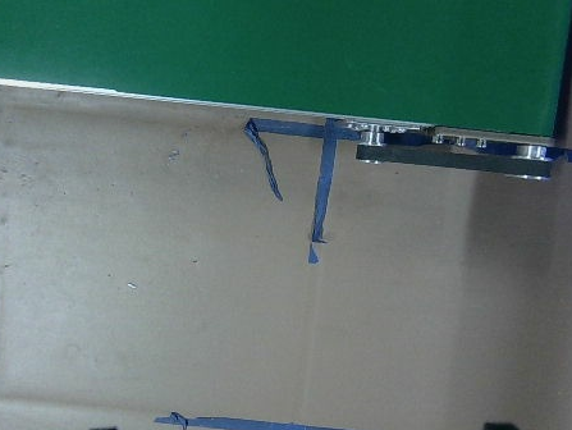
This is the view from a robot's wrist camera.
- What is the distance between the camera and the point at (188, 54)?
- approximately 38.0cm
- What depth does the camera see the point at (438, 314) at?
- approximately 47.5cm
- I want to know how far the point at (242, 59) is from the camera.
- approximately 38.2cm
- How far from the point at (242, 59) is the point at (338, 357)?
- approximately 24.3cm
